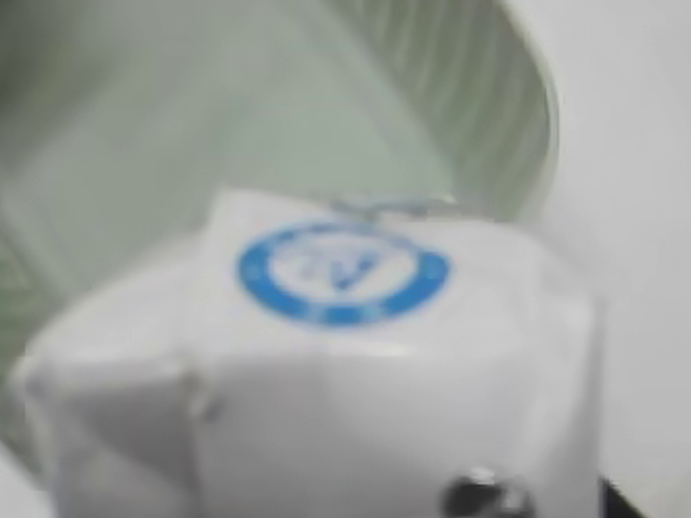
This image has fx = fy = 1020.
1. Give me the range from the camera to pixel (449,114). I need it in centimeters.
36.7 cm
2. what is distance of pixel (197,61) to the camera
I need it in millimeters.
377 mm
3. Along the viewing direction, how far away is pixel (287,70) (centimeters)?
37.5 cm
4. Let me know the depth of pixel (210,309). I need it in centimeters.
6.4 cm
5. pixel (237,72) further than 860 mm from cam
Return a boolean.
false
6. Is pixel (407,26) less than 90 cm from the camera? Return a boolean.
true
